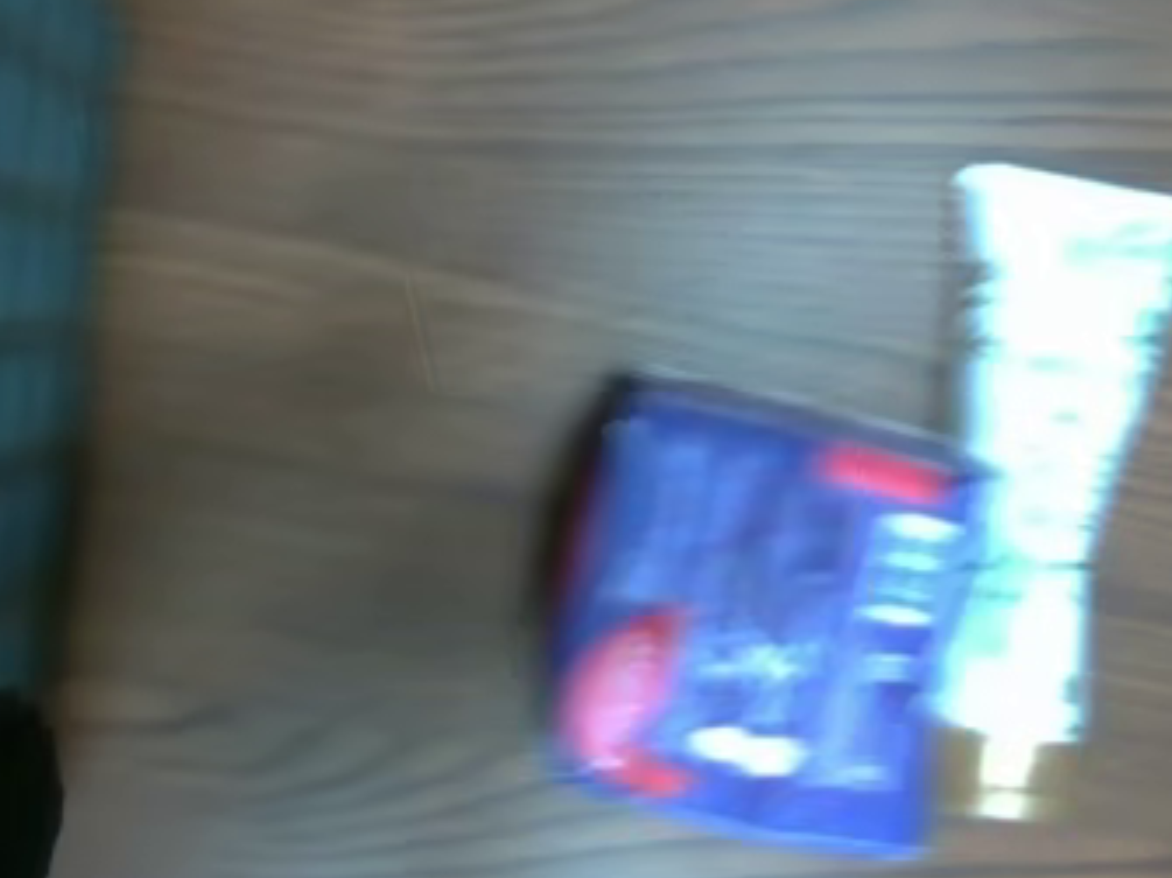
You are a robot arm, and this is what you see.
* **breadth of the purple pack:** 11.9cm
